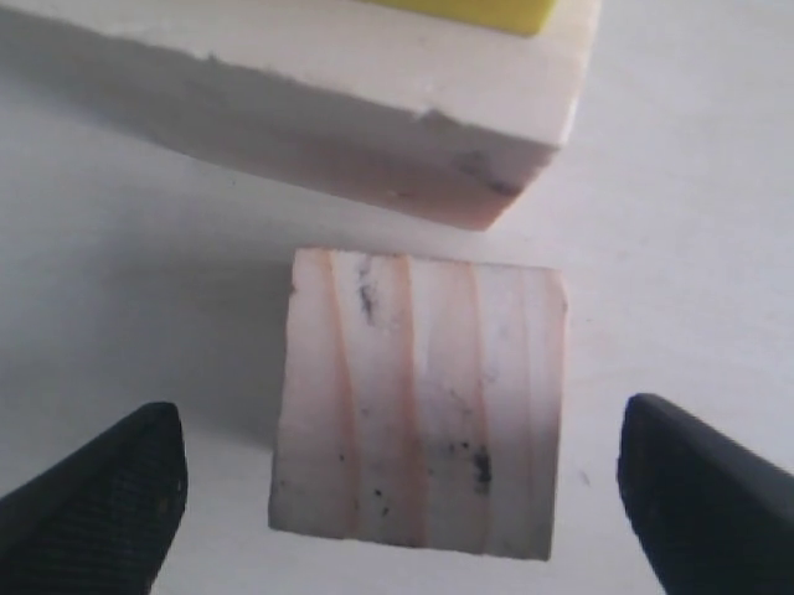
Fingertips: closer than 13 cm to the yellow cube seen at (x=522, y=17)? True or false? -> true
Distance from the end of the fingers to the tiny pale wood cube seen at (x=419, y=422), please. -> Estimated at 1.6 cm.
